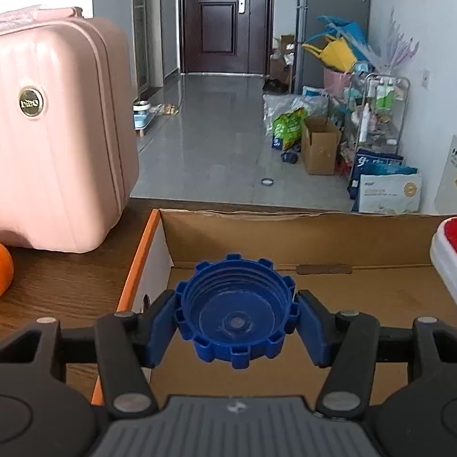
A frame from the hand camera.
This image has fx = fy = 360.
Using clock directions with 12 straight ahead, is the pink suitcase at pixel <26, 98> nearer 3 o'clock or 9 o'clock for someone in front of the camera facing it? 3 o'clock
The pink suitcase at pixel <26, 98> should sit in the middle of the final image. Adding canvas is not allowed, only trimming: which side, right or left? Right
